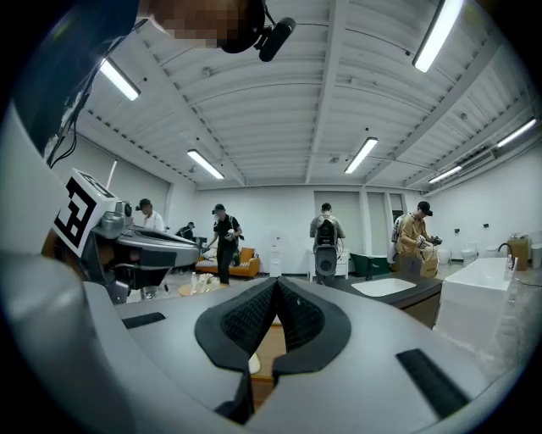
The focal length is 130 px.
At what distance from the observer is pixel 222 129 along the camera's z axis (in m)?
1.88

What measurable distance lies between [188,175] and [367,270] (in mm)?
4769

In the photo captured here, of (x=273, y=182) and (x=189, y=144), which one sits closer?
(x=189, y=144)

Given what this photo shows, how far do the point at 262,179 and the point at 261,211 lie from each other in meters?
1.00

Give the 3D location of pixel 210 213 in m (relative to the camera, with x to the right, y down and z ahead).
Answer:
(-2.238, -0.140, 4.011)

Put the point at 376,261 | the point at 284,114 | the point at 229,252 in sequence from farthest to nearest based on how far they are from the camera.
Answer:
the point at 376,261
the point at 229,252
the point at 284,114

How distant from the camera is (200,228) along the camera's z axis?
3.94 m

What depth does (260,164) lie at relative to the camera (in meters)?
3.12

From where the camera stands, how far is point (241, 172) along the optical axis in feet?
11.43

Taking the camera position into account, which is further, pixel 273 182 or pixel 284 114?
pixel 273 182

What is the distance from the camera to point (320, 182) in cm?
362.9

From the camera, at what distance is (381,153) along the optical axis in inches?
87.16

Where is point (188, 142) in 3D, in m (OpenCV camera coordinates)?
(-1.836, -1.542, 2.121)

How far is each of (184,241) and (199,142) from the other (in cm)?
289.0

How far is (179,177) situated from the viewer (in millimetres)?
3400

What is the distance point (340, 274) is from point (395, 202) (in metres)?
3.31

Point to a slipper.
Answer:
[253,362]

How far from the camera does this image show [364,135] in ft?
6.02
